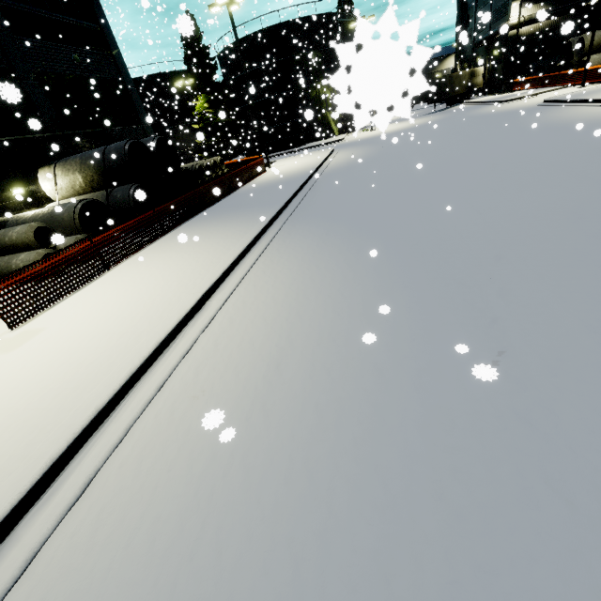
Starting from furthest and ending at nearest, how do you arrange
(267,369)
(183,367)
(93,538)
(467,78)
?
(467,78)
(183,367)
(267,369)
(93,538)

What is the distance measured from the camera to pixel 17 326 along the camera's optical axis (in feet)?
22.3

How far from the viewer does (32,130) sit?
622 inches

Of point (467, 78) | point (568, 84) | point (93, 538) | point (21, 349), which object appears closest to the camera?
point (93, 538)

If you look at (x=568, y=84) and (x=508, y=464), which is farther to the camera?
(x=568, y=84)

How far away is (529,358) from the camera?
329cm

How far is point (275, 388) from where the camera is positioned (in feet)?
12.3

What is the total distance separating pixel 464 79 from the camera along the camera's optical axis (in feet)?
130

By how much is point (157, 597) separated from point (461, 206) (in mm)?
8942

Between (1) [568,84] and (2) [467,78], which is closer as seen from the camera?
(1) [568,84]

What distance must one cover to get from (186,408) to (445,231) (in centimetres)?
618

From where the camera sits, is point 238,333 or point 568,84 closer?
point 238,333

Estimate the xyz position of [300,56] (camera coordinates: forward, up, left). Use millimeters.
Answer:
(34250, 27775, -54)

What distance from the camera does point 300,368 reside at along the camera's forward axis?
396 cm

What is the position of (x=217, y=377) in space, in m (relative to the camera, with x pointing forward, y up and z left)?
(4.17, -1.06, 1.15)

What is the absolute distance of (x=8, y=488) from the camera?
2.97 m

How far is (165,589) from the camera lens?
226 cm

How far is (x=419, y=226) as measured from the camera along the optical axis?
284 inches

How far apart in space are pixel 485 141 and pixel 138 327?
17191 mm

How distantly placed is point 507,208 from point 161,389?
26.5 feet

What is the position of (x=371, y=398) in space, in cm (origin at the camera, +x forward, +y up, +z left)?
(331, -108, -78)

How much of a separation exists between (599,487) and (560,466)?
9.1 inches

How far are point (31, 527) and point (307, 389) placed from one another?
2942 millimetres
